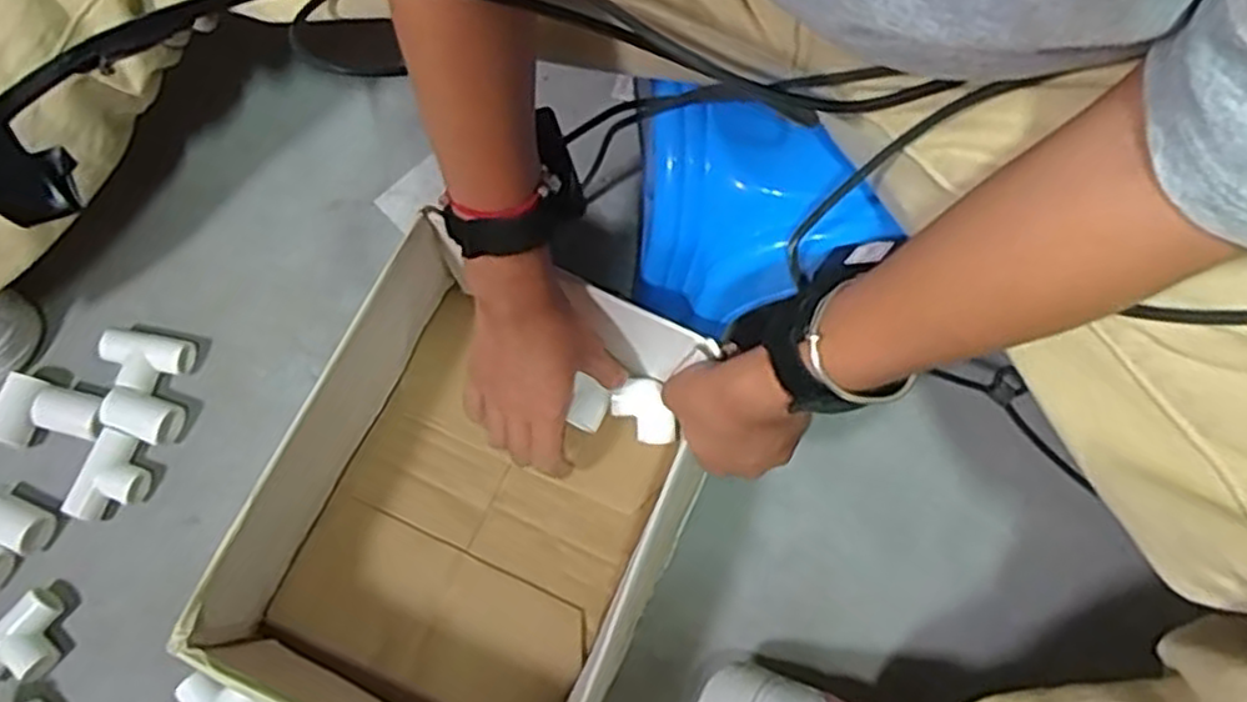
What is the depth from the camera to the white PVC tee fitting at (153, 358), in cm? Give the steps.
Edges: (97, 351), (193, 367)
Actual size across the line of sight ≈ 7.1 cm
Apparent size = sqrt((193 - 97)^2 + (367 - 351)^2) = 97 px
Focal length ≈ 850 px
Depth = focal length * actual size / apparent size = 850 * 7.1 / 97 = 62.2 cm
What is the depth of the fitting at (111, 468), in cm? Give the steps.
Edges: (126, 434), (80, 520)
Actual size across the line of sight ≈ 6.9 cm
Apparent size = sqrt((126 - 80)^2 + (520 - 434)^2) = 98 px
Depth = focal length * actual size / apparent size = 850 * 6.9 / 98 = 59.8 cm
